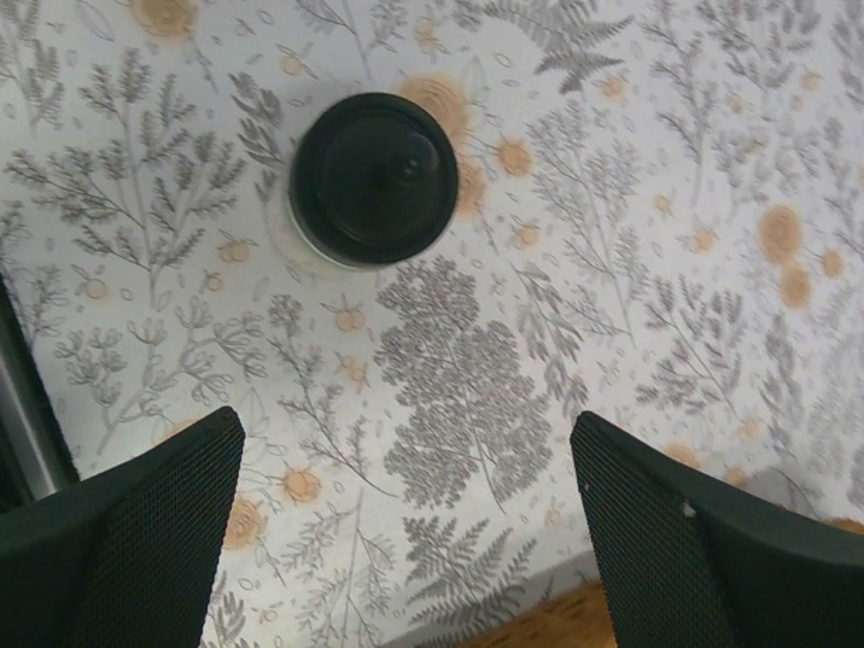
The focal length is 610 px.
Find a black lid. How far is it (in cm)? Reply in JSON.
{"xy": [375, 162], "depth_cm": 21.7}
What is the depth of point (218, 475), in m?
0.13
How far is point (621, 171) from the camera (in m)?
0.38
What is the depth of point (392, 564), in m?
0.35
